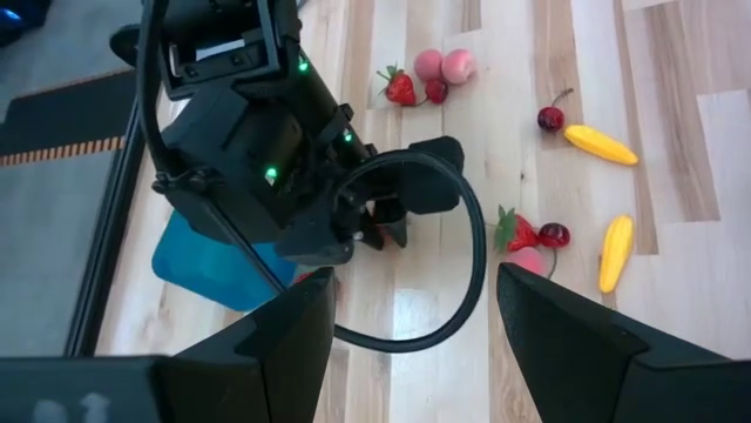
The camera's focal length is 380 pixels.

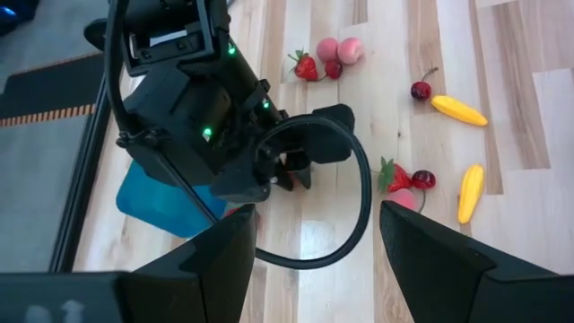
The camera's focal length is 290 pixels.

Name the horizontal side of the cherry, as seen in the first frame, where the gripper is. Left.
